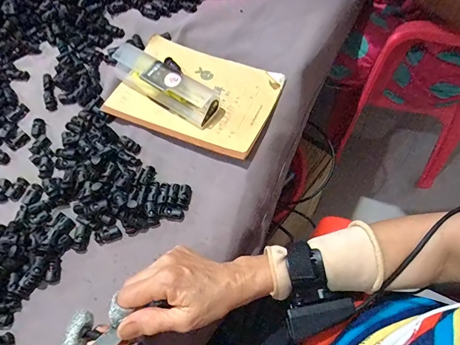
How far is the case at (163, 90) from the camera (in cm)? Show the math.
Endpoints: (108, 50), (213, 115)
True size ≈ 16.1 cm
Size in pixels = √((213 - 108)² + (115 - 50)²) = 123 px
Focal length ≈ 330 px
Distance = focal length × true size / size in pixels = 330 × 16.1 / 123 = 43.2 cm
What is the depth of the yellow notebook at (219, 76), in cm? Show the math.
Endpoints: (113, 70), (268, 120)
True size ≈ 21.7 cm
Size in pixels = √((268 - 113)² + (120 - 70)²) = 163 px
Distance = focal length × true size / size in pixels = 330 × 21.7 / 163 = 43.9 cm
